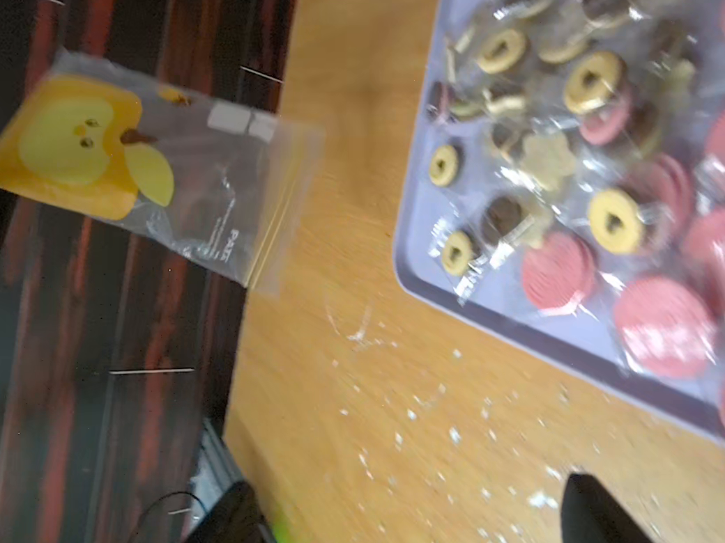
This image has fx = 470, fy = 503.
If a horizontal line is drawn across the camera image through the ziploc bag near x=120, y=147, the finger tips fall below it.
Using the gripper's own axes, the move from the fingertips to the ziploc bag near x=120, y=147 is 183 mm to the left, 2 mm up and 231 mm forward.
